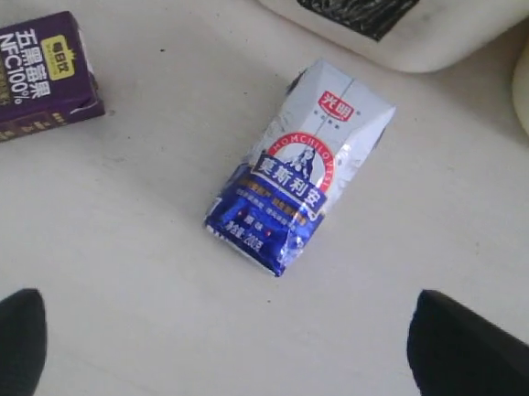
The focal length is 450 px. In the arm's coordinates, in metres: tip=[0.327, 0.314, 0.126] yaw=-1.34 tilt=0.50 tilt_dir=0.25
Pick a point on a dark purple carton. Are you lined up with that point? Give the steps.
Dark purple carton: at (19, 80)
Where the gripper would land: (230, 291)
Error right in the image ≈ -0.110 m
Error up in the image ≈ 0.106 m
Image right, in the arm's axes = (cos(yaw), sin(yaw)) = (cos(-1.34), sin(-1.34)) = (0.229, -0.973)
Image up, in the arm's axes = (-sin(yaw), cos(yaw)) = (0.973, 0.229)
Move = error right × image right + error up × image up = -0.110 × (0.229, -0.973) + 0.106 × (0.973, 0.229) = (0.078, 0.131) m
Goal = tip + move = (0.327, 0.314) + (0.078, 0.131) = (0.405, 0.445) m
Length of the move = √(0.078² + 0.131²) = 0.152 m
Lined up (within 0.02 m)? 0.152 ≥ 0.02, so no
